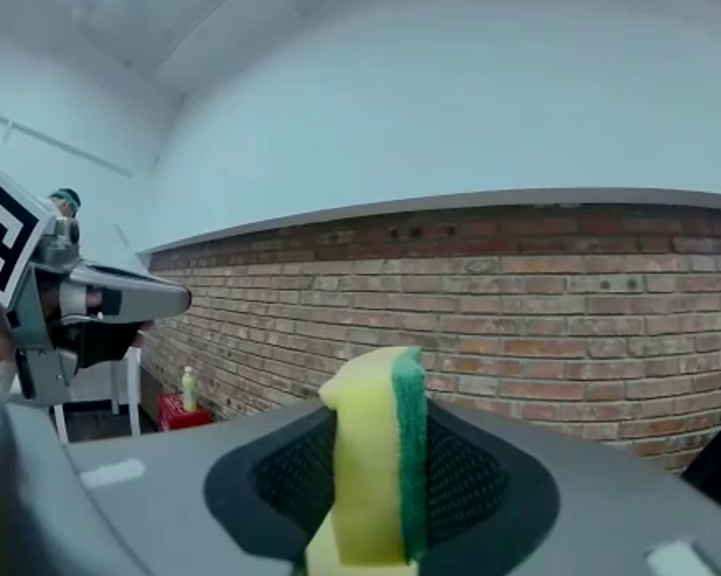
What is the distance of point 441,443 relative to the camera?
0.083 metres

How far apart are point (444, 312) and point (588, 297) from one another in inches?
16.21

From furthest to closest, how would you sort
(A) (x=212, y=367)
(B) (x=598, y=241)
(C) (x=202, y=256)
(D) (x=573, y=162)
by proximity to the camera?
(C) (x=202, y=256) → (A) (x=212, y=367) → (B) (x=598, y=241) → (D) (x=573, y=162)

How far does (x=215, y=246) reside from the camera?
1.336m

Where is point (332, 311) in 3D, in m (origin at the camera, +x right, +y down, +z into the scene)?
(-0.101, 0.083, 0.889)

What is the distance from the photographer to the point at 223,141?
4.098ft

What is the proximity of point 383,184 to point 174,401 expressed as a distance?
1469mm

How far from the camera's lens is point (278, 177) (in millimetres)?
935

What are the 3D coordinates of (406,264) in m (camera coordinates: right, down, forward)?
(0.147, -0.074, 0.779)

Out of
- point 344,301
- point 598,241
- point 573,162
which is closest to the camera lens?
point 573,162

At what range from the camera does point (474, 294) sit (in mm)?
666

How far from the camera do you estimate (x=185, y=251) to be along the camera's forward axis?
1.536 metres

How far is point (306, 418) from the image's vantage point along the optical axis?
0.087 metres

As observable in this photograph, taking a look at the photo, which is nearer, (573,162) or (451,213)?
(573,162)

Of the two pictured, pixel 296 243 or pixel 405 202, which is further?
pixel 296 243

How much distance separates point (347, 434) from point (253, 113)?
1.566m

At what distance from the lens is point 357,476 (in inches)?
3.55

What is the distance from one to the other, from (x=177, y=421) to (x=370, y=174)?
1354 mm

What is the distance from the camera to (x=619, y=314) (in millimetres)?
459

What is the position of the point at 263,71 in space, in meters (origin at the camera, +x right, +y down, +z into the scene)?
(-0.644, -1.329, 1.213)

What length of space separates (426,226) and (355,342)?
44.8 centimetres

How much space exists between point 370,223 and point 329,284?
0.877ft
